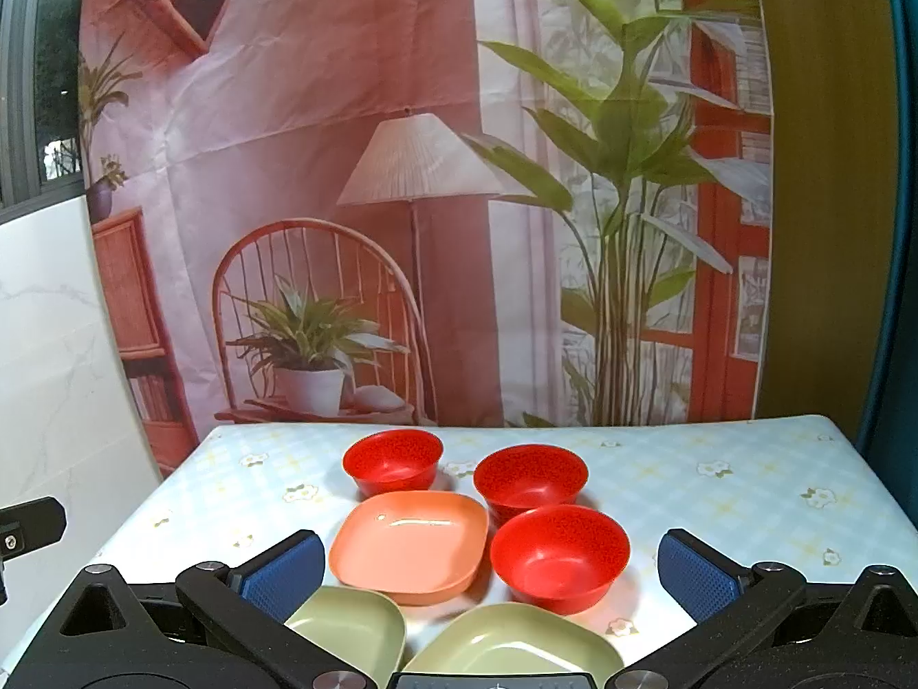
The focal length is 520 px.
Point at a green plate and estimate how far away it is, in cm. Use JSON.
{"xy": [509, 637], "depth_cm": 37.4}
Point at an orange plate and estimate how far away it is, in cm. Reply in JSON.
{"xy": [414, 548], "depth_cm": 49.3}
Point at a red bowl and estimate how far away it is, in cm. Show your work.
Position in the image: (559, 557)
Edges: (497, 530), (616, 578)
Apparent size = sqrt((616 - 497)**2 + (578 - 530)**2) = 128 px
Physical size ~ 11.1 cm
Depth = focal length * physical size / apparent size = 520 * 11.1 / 128 = 45.1 cm
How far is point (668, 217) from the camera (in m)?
0.620
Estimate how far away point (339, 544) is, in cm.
46.9
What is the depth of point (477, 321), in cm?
73.9
